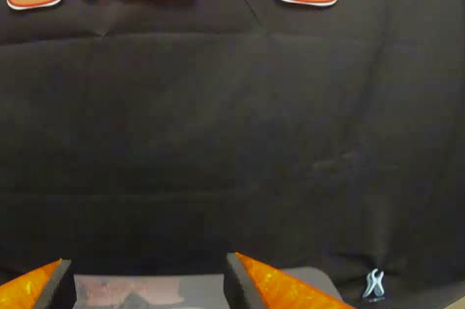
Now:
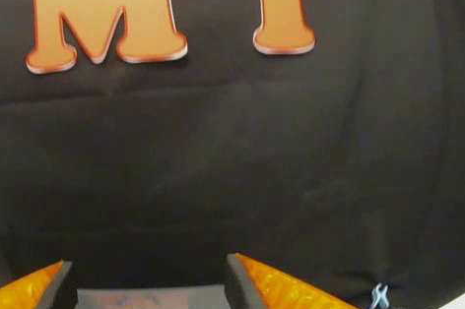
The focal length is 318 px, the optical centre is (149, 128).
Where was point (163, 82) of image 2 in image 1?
[165, 25]
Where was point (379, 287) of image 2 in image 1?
[375, 273]
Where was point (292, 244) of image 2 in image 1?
[293, 220]
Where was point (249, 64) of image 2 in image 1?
[265, 13]
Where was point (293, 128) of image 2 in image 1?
[307, 89]
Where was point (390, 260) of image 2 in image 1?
[390, 245]
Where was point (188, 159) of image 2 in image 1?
[187, 117]
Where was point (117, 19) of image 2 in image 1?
out of view
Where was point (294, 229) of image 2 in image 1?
[297, 204]
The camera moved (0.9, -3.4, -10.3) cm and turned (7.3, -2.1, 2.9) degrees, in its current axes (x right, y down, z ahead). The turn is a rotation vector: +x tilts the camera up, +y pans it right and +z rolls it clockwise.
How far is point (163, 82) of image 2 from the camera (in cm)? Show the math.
Match in image 1: (165, 25)
Lens distortion: too large to triangulate
Depth ≈ 70.3 cm
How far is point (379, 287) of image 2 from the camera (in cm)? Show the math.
Match in image 1: (375, 273)
Lens distortion: too large to triangulate
Depth ≈ 83.7 cm
